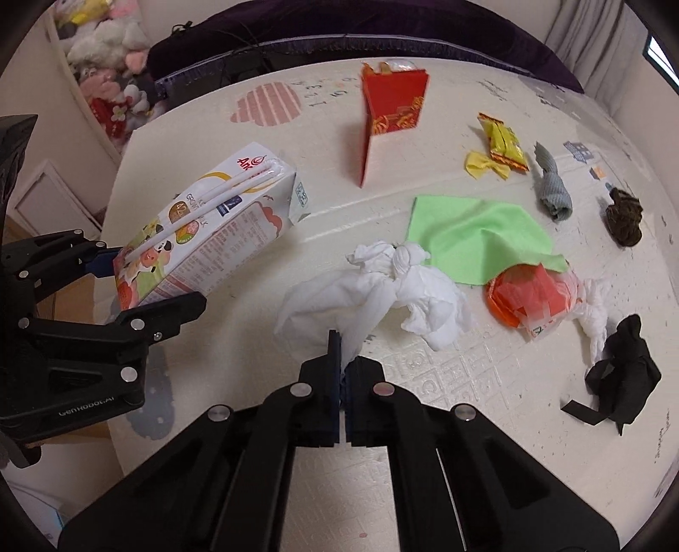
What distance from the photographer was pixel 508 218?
0.743ft

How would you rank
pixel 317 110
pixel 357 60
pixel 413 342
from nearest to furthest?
pixel 413 342, pixel 317 110, pixel 357 60

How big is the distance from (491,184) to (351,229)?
17.9 centimetres

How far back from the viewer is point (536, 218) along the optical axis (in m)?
0.240

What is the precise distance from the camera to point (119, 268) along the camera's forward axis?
0.113 meters

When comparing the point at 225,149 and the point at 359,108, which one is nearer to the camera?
the point at 225,149

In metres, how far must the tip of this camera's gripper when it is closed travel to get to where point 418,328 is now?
0.041

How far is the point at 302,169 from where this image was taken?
0.261m

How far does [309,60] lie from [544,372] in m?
0.686

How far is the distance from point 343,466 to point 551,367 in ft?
0.683

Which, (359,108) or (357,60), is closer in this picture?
(359,108)

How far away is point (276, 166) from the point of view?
0.403 feet

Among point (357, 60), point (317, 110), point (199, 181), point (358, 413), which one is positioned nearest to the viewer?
point (358, 413)

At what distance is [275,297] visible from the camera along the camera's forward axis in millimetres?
207

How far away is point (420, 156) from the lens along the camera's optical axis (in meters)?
0.269

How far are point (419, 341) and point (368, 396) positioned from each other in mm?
128

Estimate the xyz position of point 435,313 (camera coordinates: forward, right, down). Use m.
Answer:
(0.129, 0.050, 0.021)

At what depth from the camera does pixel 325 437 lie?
6.6 centimetres

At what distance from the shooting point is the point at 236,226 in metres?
0.119

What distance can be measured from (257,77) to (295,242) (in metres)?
0.397

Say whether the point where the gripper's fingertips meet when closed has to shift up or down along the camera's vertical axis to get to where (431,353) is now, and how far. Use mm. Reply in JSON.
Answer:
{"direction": "down", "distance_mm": 26}

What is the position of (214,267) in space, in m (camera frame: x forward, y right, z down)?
(0.125, -0.065, -0.003)

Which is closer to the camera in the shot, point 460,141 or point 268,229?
point 268,229

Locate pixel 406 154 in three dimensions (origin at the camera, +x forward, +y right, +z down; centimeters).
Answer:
(27.0, 7.7, -13.5)

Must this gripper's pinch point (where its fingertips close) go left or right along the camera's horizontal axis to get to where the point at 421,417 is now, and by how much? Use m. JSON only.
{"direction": "right", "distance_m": 0.022}

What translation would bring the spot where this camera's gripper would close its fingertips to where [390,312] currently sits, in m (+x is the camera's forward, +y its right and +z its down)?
(0.074, 0.039, -0.005)

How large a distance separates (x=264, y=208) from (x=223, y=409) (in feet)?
0.306
